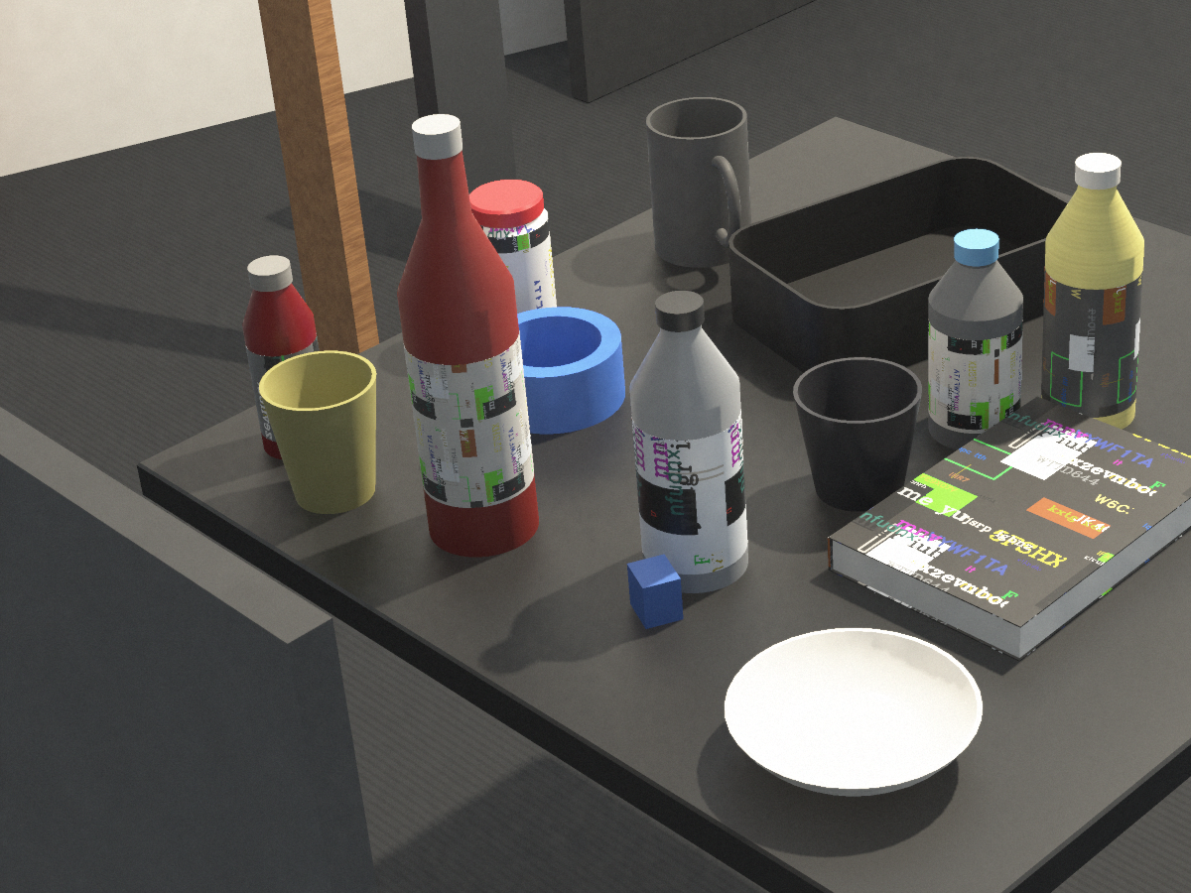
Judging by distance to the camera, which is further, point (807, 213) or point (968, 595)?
point (807, 213)

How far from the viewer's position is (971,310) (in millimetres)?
1602

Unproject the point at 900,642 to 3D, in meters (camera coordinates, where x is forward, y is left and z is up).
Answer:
(1.429, -0.185, -0.119)

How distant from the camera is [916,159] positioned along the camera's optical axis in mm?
2062

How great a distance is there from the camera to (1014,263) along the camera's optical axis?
1773 mm

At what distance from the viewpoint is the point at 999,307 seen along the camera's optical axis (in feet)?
5.261

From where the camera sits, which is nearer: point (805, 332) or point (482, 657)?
point (482, 657)

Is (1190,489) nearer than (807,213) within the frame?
Yes

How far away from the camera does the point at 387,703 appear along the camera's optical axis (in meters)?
2.602

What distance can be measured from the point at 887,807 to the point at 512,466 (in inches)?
14.41

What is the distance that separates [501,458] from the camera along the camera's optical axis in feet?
5.110

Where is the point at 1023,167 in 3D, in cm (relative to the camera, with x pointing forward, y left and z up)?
(361.4, -65.6, 42.8)

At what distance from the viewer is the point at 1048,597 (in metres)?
1.461

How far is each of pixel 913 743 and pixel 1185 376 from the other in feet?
1.544

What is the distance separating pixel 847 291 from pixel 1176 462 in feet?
1.206

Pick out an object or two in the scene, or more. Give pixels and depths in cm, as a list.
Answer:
- bin (882, 260): 190.1 cm
- block (655, 591): 149.7 cm

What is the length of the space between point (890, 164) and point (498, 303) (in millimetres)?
657

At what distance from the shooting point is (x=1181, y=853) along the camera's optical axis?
7.569 feet
